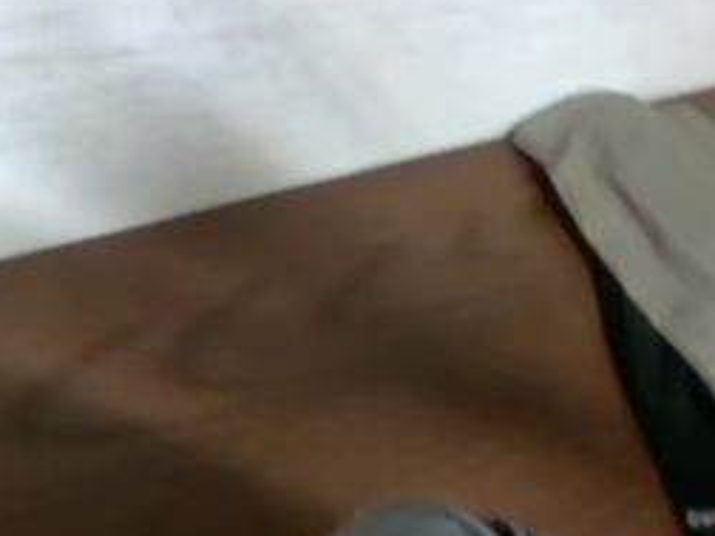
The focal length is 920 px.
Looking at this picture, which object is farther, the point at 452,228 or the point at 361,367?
the point at 452,228

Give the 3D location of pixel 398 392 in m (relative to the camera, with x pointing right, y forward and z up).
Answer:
(0.025, 0.569, -0.078)

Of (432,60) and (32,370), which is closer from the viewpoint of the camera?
(32,370)

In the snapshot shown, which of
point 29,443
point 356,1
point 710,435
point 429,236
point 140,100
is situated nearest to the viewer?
point 29,443

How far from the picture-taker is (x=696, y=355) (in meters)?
0.624

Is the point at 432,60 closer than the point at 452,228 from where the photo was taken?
Yes

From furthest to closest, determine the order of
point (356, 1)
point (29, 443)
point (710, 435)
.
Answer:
point (710, 435) → point (356, 1) → point (29, 443)

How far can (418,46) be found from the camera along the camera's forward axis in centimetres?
60.9

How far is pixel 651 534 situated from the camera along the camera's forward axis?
559 millimetres

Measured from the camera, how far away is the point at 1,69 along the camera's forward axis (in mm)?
438

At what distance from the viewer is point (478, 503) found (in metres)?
0.535

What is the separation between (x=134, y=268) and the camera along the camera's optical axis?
565 mm

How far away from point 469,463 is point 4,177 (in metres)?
0.310

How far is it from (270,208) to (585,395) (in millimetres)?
249

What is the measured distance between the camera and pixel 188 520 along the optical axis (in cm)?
47.2

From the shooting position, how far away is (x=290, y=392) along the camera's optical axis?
1.785ft

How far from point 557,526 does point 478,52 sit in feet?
1.075

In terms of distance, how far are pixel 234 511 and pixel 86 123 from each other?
22.0 cm

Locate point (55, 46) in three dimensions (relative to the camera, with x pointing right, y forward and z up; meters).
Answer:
(-0.145, 0.446, 0.105)

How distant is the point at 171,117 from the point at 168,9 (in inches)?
2.98

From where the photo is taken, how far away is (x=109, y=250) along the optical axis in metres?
0.568

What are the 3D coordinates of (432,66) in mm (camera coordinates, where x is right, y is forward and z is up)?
(51, 637, 137)

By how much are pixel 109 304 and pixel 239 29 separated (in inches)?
6.89
